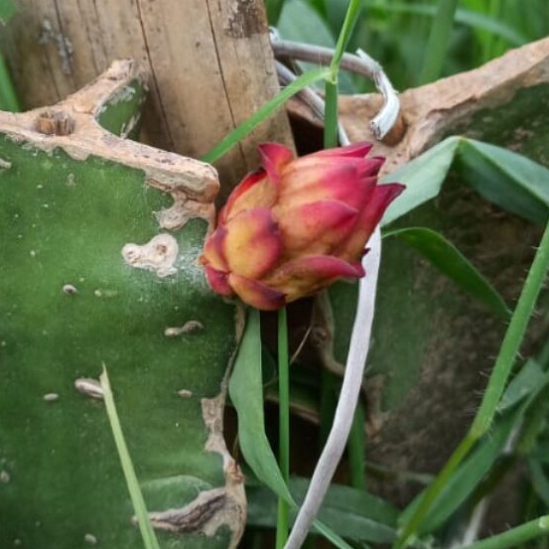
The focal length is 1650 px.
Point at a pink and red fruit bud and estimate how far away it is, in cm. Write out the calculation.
Location: (297, 224)
Edges: (211, 285), (382, 160)
Apparent span = sqrt((382 - 211)^2 + (285 - 160)^2) = 212 px
Real span: about 4.5 cm
Distance from the camera = focal length * real span / apparent span = 1650 * 4.5 / 212 = 35.0 cm
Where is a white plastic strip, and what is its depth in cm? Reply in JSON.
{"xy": [334, 437], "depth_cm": 36.5}
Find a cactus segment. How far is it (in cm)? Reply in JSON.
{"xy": [44, 426], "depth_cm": 38.9}
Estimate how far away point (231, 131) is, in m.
0.40
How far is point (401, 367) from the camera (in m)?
0.43
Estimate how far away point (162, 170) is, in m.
0.36
